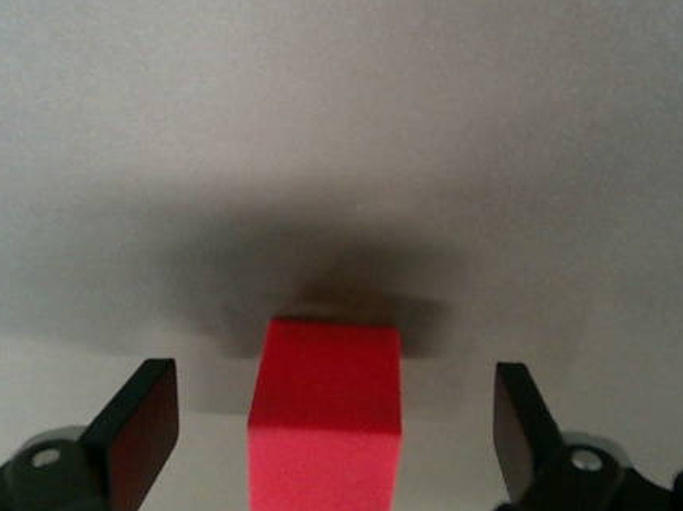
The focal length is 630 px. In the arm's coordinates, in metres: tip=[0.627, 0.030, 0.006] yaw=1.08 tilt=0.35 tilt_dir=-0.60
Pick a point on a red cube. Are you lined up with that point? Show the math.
Red cube: pixel (325, 418)
Where the gripper would land: (335, 407)
Error right in the image ≈ 0.000 m
Error up in the image ≈ 0.016 m
Image right, in the arm's axes = (cos(yaw), sin(yaw)) = (cos(1.08), sin(1.08)) = (0.471, 0.882)
Image up, in the arm's axes = (-sin(yaw), cos(yaw)) = (-0.882, 0.471)
Move = error right * image right + error up * image up = 0.000 * (0.471, 0.882) + 0.016 * (-0.882, 0.471) = (-0.014, 0.008) m
New position = tip + move = (0.627, 0.030) + (-0.014, 0.008) = (0.613, 0.038) m
Distance to move = sqrt((-0.014)^2 + 0.008^2) = 0.016 m
Lined up (within 0.02 m)? 0.016 < 0.02, so yes
